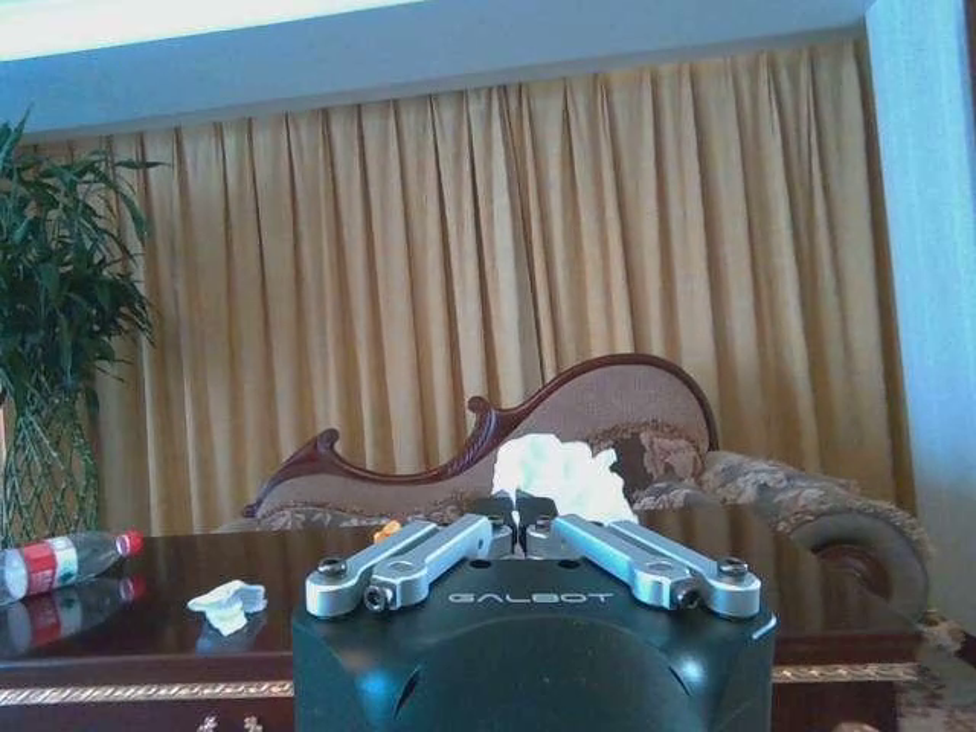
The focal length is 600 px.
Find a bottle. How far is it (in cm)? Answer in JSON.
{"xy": [55, 563], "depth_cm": 74.9}
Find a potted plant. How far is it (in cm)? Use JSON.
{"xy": [72, 296], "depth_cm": 209.6}
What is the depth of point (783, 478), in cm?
143.0
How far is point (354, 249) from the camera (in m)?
2.745
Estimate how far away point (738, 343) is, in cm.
259.7
